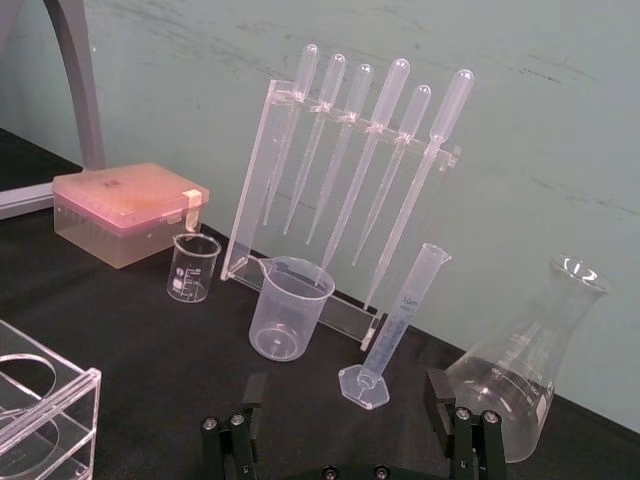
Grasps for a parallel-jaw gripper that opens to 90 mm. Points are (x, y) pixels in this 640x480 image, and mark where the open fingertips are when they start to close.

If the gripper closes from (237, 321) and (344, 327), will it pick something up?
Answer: No

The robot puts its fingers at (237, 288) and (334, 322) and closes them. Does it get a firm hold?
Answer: Yes

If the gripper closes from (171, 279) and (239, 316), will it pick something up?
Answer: No

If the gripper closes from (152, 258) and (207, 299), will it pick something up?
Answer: Yes

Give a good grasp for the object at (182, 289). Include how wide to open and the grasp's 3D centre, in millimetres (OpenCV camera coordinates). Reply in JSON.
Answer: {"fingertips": [[171, 258], [213, 289]], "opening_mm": 54, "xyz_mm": [-116, 24, 345]}

